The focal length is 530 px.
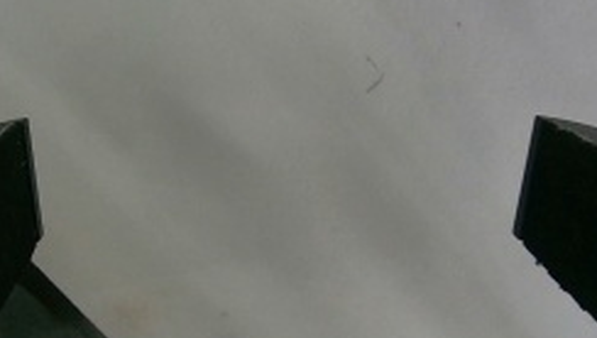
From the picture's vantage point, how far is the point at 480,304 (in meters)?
0.149

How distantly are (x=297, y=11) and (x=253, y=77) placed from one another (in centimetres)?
1.8

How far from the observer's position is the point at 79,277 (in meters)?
0.139

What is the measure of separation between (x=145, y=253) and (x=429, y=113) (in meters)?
0.079

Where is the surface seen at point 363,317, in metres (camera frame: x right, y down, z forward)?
(0.016, 0.039, 0.148)

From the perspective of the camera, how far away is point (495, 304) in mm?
149

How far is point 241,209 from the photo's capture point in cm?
13.6

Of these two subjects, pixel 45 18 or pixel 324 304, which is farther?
pixel 324 304

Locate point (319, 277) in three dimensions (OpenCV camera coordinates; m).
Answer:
(0.005, 0.028, 0.143)

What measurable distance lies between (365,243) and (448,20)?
58 millimetres

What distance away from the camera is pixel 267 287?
14.3cm

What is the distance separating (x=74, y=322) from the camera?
14.3cm

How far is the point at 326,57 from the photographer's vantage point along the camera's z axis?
0.125m

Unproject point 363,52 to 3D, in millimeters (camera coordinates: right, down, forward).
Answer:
(15, -27, 126)

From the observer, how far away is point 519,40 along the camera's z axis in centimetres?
12.8

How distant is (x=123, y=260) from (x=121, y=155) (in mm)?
29

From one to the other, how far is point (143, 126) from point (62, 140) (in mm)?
21

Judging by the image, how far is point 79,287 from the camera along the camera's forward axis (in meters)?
0.140

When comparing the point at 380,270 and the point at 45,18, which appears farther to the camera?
the point at 380,270

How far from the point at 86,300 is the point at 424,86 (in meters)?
0.103
